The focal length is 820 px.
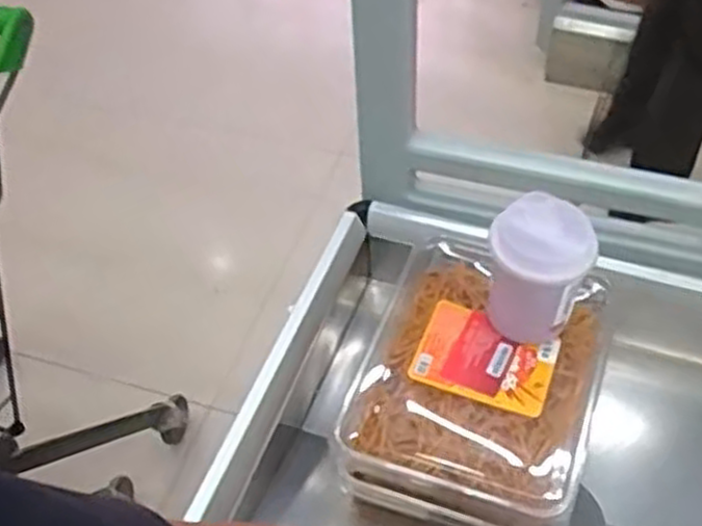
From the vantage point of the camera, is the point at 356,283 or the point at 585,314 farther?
the point at 356,283

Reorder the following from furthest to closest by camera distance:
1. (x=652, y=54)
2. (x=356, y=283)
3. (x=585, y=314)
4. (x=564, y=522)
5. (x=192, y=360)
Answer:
(x=192, y=360), (x=652, y=54), (x=356, y=283), (x=585, y=314), (x=564, y=522)

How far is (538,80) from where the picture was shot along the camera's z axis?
7.847 ft

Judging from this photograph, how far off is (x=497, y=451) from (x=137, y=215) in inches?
60.85

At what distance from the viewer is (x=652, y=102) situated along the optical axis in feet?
6.156

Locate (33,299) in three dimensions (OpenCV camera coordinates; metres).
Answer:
(-0.744, 0.088, 1.967)

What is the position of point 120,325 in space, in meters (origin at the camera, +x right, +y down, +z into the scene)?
(-0.559, 0.154, 2.016)

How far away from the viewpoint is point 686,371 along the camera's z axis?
85.0 centimetres

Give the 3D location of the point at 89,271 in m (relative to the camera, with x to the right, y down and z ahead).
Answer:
(-0.624, 0.022, 2.001)

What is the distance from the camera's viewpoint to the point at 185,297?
6.805ft

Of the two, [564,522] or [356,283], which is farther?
[356,283]

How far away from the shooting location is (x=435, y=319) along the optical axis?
29.81 inches

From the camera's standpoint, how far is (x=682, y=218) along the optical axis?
30.13 inches

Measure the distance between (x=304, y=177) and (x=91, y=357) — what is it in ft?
2.321

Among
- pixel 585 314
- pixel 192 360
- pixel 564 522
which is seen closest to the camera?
pixel 564 522

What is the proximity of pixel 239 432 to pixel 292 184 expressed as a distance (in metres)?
1.507

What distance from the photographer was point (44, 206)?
6.456 feet

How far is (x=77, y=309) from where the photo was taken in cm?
199.3

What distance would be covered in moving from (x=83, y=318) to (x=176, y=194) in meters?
0.377

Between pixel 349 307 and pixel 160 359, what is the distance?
48.37 inches

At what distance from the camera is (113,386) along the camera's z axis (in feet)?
5.793

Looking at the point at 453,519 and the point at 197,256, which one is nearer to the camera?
the point at 453,519

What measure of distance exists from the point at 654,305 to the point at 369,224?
0.304m
